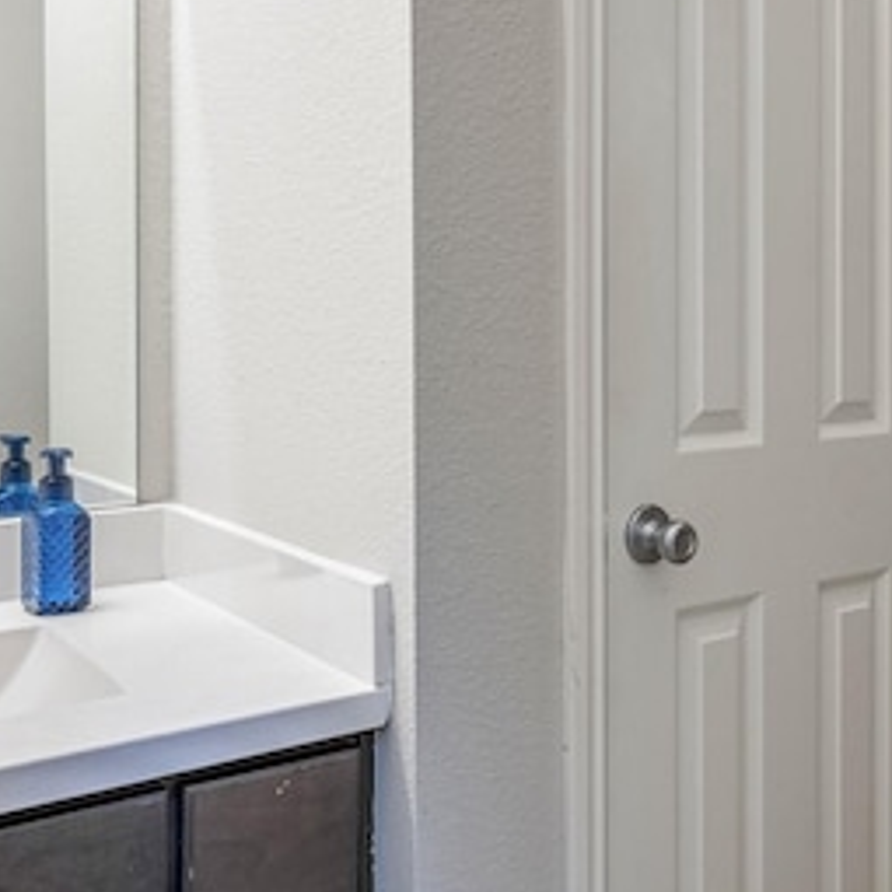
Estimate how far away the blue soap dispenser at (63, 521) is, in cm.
144.4
